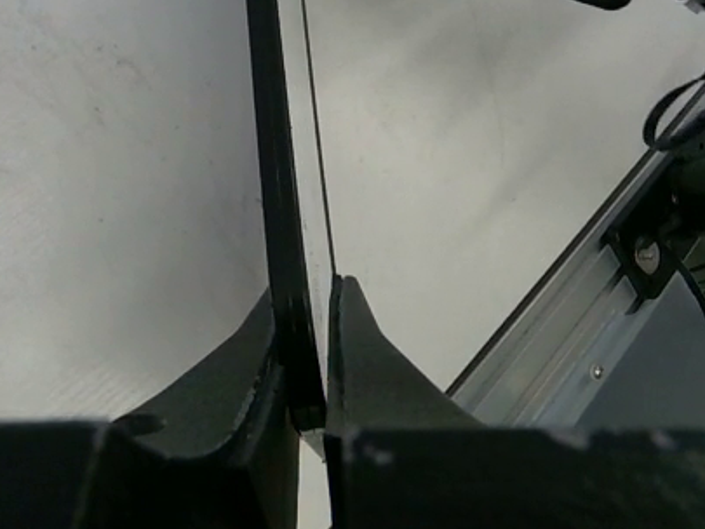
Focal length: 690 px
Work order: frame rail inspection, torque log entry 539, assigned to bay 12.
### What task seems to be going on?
The gripper seems to be handling a long, thin black bar over a pale surface.

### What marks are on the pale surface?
Faint smudges and small dark specks.

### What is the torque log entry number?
The torque log entry number is 539.

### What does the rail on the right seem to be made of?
It seems to be made of silvery metal, perhaps aluminium.

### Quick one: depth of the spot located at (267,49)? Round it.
0.11 meters.

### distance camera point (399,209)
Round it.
0.42 meters.

